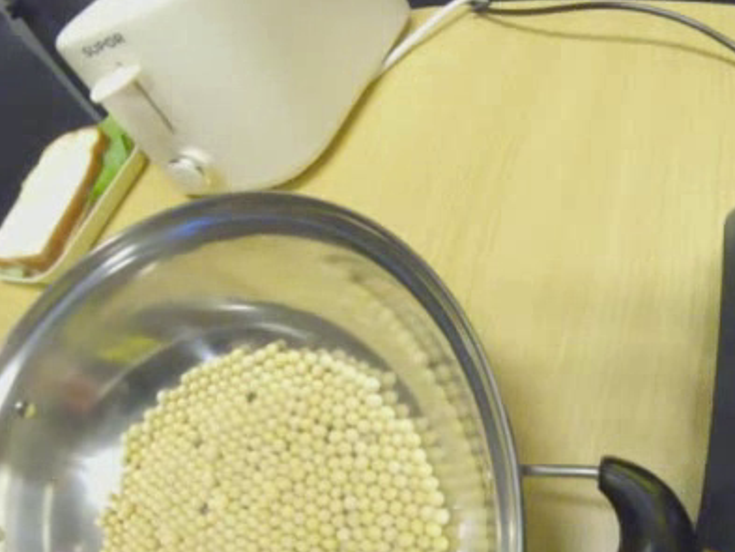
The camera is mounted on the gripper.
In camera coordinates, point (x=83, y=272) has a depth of 253 millimetres.
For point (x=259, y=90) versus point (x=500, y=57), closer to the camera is point (x=259, y=90).
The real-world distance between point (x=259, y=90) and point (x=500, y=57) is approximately 182 millimetres.
